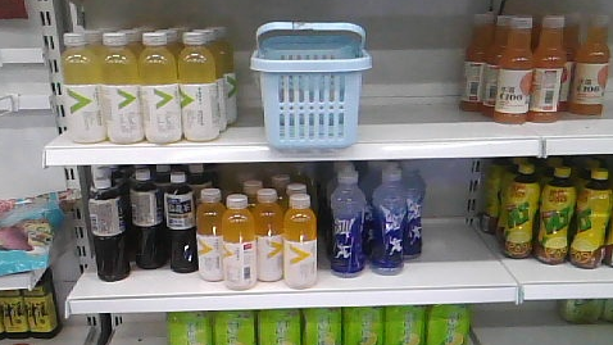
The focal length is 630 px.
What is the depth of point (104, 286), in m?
1.263
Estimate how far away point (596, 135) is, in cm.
115.7
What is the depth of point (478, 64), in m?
1.323
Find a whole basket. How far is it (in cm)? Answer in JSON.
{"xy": [310, 112], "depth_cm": 105.0}
